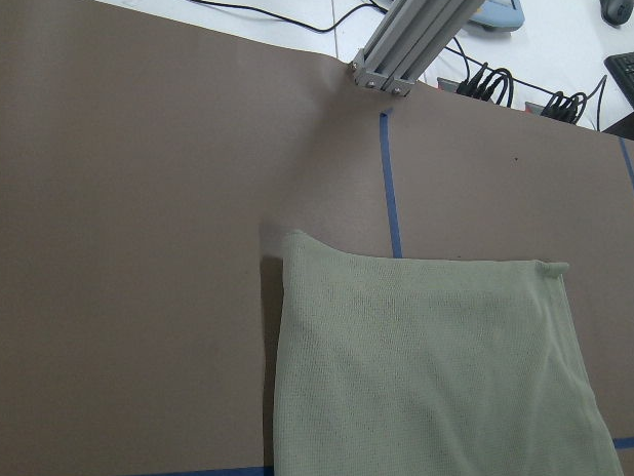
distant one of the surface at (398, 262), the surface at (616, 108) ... surface at (616, 108)
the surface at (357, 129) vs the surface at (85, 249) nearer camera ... surface at (85, 249)
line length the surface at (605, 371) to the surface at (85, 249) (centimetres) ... 52.0
